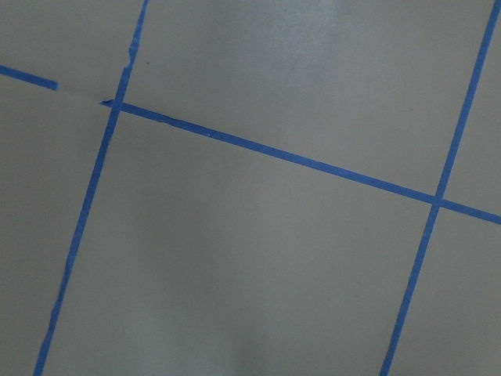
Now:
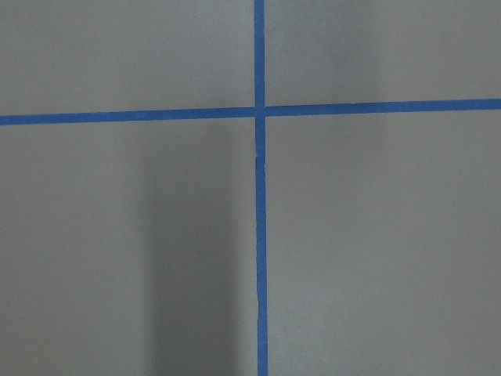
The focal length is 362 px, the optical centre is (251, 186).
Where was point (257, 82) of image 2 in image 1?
[441, 177]
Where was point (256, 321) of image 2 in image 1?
[381, 359]
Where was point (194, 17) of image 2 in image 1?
[410, 109]
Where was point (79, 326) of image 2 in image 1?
[237, 327]
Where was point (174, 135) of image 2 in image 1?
[364, 197]
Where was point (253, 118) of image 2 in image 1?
[430, 205]
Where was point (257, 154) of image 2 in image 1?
[424, 233]
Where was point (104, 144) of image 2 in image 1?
[305, 186]
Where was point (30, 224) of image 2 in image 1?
[220, 231]
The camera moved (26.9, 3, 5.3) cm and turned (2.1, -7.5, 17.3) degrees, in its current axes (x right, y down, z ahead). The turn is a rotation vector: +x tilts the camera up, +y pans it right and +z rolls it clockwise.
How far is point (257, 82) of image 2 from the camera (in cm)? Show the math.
Same point in image 1: (441, 177)
Lens distortion: small
Corrected for the turn = (441, 177) rotated by (-2.1, 7.5, -17.3) degrees = (494, 122)
Disparity in x = 494 - 257 = 237 px
Pixels from centre = 494 - 251 = 243 px
Depth = (focal length * move right - pixels from centre * move ahead) / disparity = (362 * 26.9 - 243 * 5.3) / 237 = (9737.8 - 1287.9) / 237 = 8449.9 / 237 = 35.7 cm
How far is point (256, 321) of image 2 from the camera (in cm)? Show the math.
Same point in image 1: (381, 359)
Lens distortion: small
Corrected for the turn = (381, 359) rotated by (-2.1, 7.5, -17.3) degrees = (493, 330)
Disparity in x = 493 - 256 = 237 px
Pixels from centre = 493 - 251 = 242 px
Depth = (focal length * move right - pixels from centre * move ahead) / disparity = (362 * 26.9 - 242 * 5.3) / 237 = (9737.8 - 1282.6) / 237 = 8455.2 / 237 = 35.7 cm
